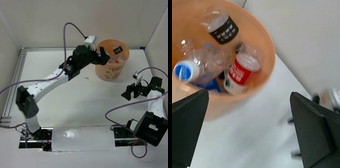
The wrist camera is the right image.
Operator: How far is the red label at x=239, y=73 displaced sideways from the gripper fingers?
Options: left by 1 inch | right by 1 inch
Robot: left by 1 inch
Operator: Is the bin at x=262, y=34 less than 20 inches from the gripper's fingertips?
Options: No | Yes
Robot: Yes
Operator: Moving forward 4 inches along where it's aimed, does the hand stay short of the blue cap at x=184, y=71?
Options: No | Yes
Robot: No
